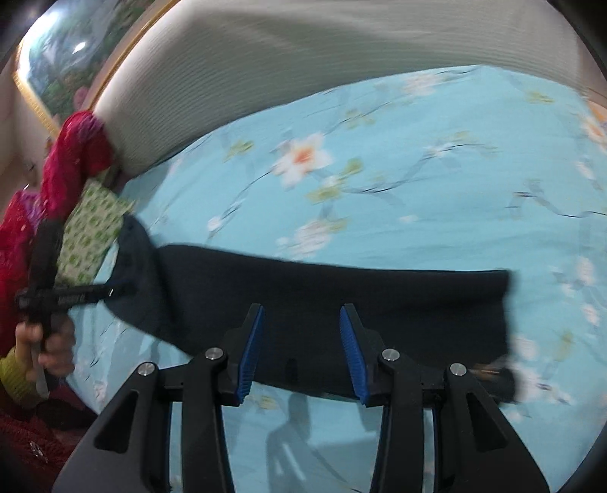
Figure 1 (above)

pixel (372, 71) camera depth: 30.3 centimetres
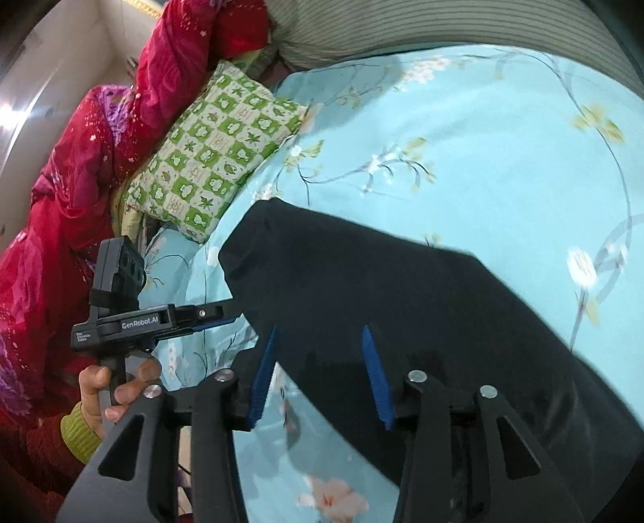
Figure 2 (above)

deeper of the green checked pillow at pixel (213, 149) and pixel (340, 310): the green checked pillow at pixel (213, 149)
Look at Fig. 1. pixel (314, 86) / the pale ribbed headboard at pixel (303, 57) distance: 6.2 centimetres
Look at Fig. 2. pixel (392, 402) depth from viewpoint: 7.0 centimetres
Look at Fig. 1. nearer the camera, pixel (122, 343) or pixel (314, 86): pixel (122, 343)
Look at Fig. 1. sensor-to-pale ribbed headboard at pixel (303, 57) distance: 30.1 centimetres
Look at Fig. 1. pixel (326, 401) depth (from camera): 16.9 centimetres
